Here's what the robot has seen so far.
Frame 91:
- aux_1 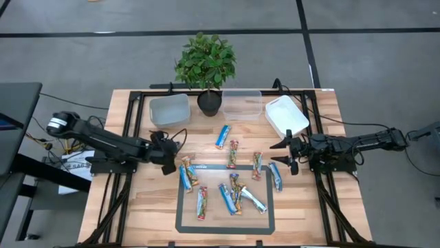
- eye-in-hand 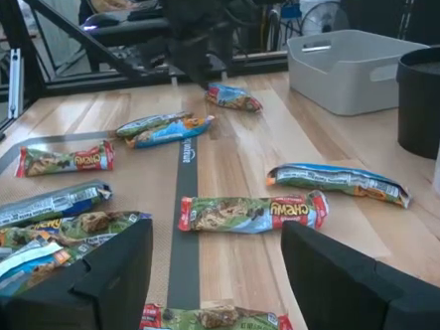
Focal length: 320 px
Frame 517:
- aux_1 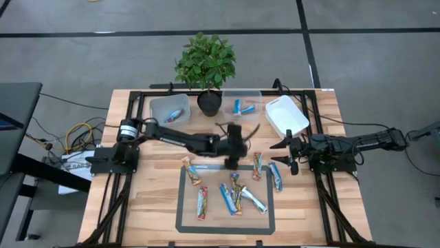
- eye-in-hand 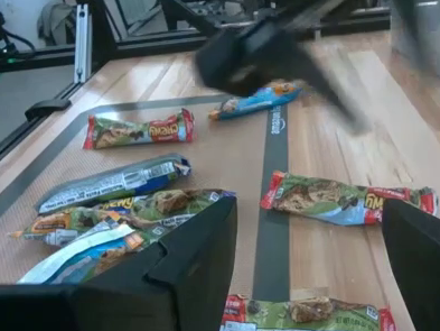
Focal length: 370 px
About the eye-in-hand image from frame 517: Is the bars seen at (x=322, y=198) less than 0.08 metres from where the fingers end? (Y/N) N.
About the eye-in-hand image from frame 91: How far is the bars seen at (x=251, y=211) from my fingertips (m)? 0.187 metres.
